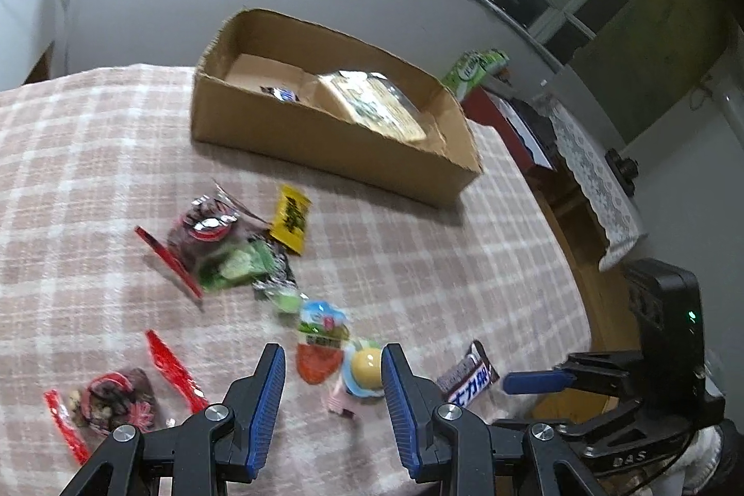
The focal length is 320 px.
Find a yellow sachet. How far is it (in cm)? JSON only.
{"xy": [292, 219], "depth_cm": 21.7}
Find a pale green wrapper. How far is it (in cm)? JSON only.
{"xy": [288, 303], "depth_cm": 19.5}
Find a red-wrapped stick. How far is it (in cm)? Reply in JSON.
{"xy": [175, 377], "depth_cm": 13.6}
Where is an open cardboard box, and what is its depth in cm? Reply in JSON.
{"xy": [319, 150], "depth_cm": 23.4}
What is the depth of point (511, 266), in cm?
31.8
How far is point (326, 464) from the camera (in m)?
0.164
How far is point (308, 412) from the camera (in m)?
0.175
